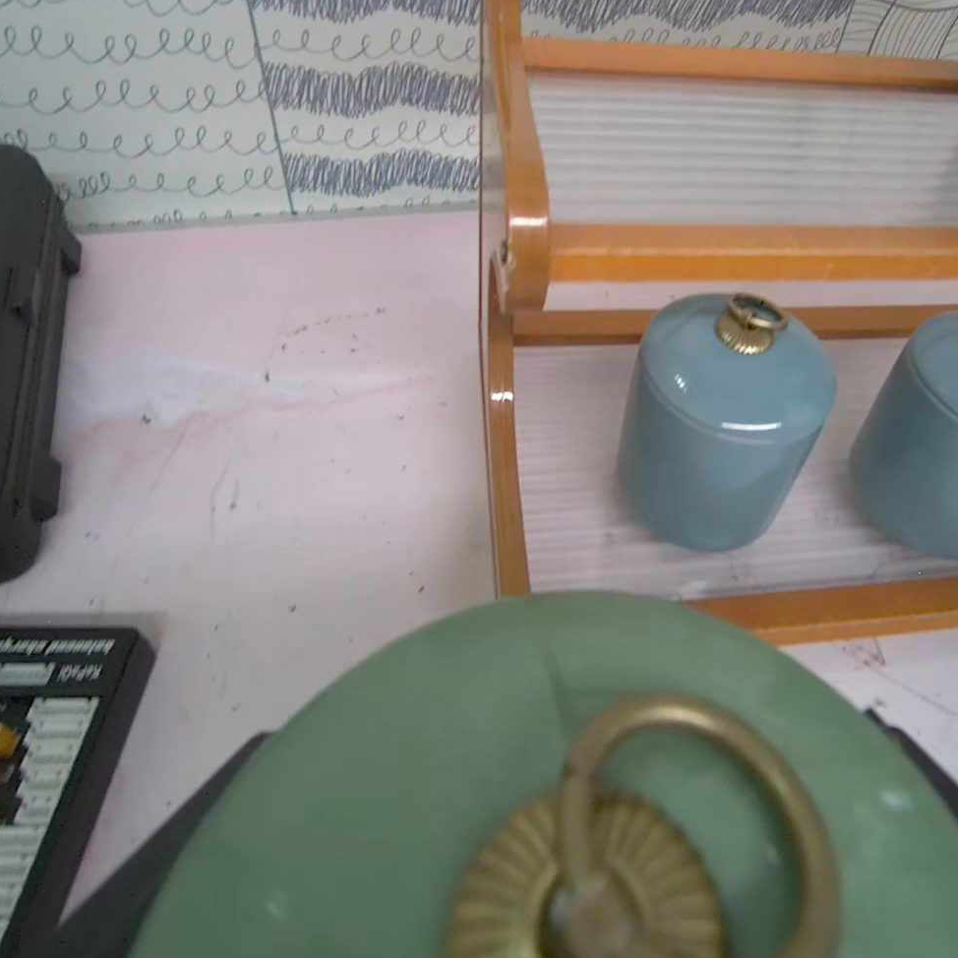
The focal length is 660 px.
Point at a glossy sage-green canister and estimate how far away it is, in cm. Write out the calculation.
Location: (735, 376)
Edge pixels: (632, 383), (804, 459)
Span in the image = √((804 − 632)² + (459 − 383)²) = 188 px
Actual span ≈ 6.9 cm
Depth = focal length × actual span / span in the image = 660 × 6.9 / 188 = 24.2 cm
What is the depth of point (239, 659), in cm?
25.3
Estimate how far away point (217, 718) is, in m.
0.239
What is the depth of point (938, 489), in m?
0.267
